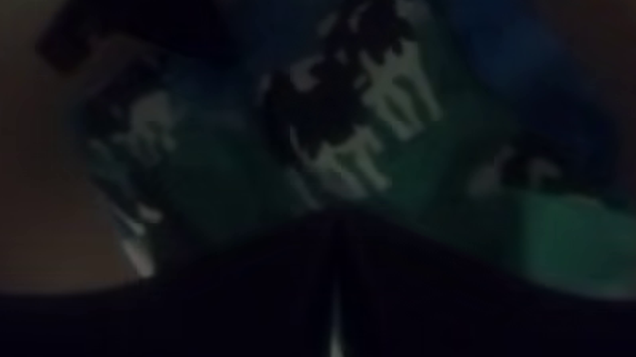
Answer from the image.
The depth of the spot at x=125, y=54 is 13.5 inches.
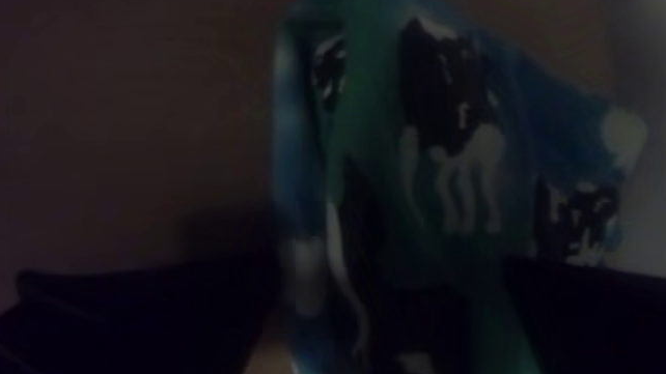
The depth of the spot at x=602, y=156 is 5.0 inches.
